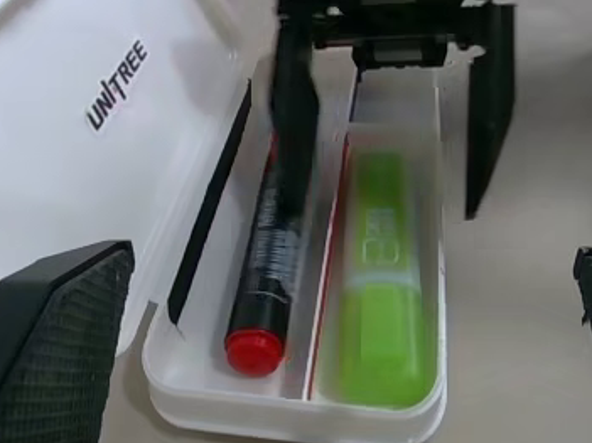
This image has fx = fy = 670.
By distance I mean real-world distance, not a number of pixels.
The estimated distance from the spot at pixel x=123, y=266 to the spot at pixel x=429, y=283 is 0.113 m.
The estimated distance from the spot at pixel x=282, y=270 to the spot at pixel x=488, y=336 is 0.065 m.
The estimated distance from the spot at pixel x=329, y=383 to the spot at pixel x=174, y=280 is 0.057 m.
